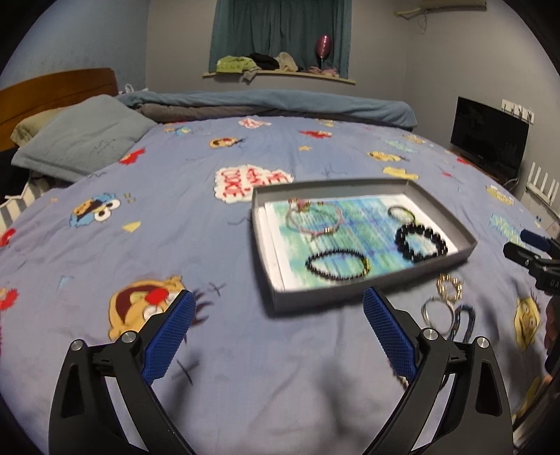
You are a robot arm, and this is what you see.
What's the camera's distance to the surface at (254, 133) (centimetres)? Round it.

70

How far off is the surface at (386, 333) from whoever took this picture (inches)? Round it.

3

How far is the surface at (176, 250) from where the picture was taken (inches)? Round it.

10

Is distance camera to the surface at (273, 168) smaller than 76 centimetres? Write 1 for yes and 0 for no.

1

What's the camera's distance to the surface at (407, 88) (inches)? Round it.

70

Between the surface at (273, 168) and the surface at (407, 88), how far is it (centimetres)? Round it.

256

